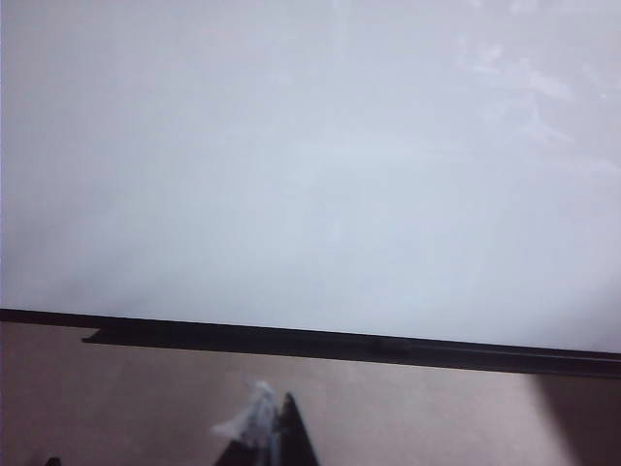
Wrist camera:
Prompt: How far is the surface at x=480, y=57 from the whiteboard at x=291, y=166 in inches? Tell me briefly.
Response: They're about 6.9 inches apart.

Prompt: How much distance separates the camera from the surface at x=270, y=342 in inches? Tell me briefly.
Response: The camera is 17.9 inches from the surface at x=270, y=342.

Prompt: How much more depth does the surface at x=58, y=443 have than the whiteboard at x=291, y=166 in inches? Tell me briefly.
Response: Something like 28.5 inches.

Prompt: Check which of the surface at x=576, y=363 and the surface at x=480, y=57 is farther from the camera. Tell me briefly.
Response: It's the surface at x=576, y=363.

Prompt: For this image, determine the depth of the surface at x=174, y=124. (in inches) Tell me briefly.
Response: 15.0 inches.

Prompt: Let me know the depth of the surface at x=344, y=333. (in inches) Tell me briefly.
Response: Somewhere near 18.2 inches.

Prompt: What's the distance to the surface at x=47, y=110 from the camera position in inches? Tell me briefly.
Response: Looks like 15.2 inches.

Prompt: Length of the straight line joining the surface at x=344, y=333 and the surface at x=174, y=124 in inches? Tell me briefly.
Response: I'd say 10.3 inches.

